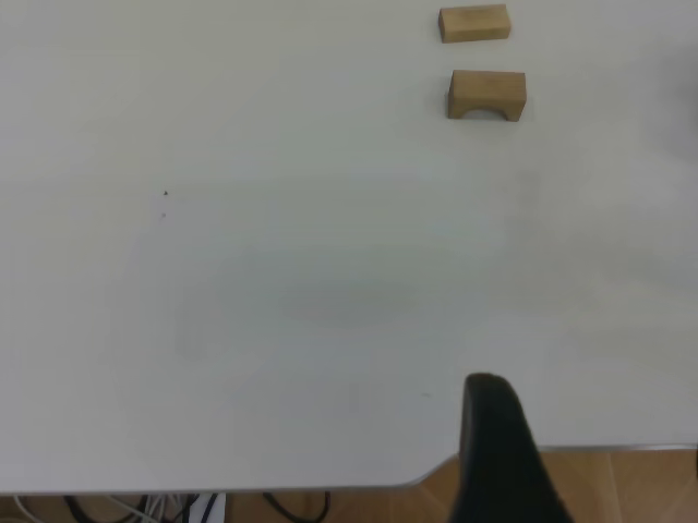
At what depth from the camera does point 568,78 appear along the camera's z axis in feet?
1.98

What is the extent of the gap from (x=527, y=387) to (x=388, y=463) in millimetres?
113

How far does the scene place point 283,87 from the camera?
600 mm

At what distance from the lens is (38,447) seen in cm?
45.9

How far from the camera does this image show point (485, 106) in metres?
0.56

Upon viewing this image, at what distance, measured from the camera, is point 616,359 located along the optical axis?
19.19 inches

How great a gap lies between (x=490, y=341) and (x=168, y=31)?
41.3 cm

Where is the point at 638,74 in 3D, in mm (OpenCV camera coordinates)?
(253, -176, 606)

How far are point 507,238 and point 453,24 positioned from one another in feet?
0.72

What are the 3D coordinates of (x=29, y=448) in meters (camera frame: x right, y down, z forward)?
(-0.222, 0.122, 0.459)

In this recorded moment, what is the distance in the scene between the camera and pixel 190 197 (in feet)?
1.80

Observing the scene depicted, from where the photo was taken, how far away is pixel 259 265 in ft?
1.71

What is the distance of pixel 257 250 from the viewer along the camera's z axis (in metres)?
0.53

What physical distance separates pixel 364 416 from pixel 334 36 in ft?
1.18

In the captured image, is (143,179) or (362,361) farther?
(143,179)

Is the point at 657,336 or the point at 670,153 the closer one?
the point at 657,336

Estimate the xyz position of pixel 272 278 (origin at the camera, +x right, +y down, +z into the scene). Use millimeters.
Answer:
(-65, 7, 515)

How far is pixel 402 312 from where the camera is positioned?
503mm

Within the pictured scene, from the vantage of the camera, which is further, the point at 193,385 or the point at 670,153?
the point at 670,153

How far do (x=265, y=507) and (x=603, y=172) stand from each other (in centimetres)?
112.9

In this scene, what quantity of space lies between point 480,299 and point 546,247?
0.234 ft
